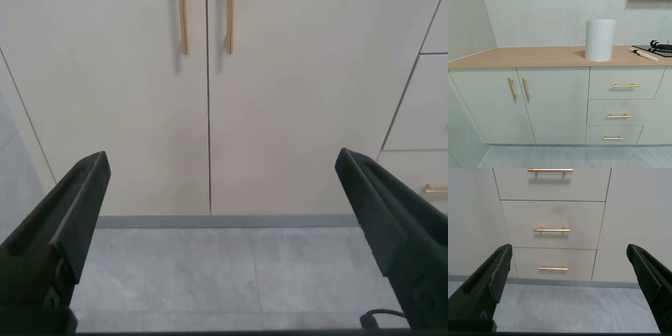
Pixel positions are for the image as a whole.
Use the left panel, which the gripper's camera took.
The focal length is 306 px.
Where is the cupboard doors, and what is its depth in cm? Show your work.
Location: (297, 95)
Edge pixels: (211, 107), (395, 107)
Apparent size = 395 − 211 = 184 px
True size ≈ 37.7 cm
Distance from the camera = focal length × true size ÷ apparent size = 306 × 37.7 ÷ 184 = 62.7 cm
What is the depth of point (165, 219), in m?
0.92
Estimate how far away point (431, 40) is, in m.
0.54
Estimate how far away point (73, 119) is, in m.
0.66
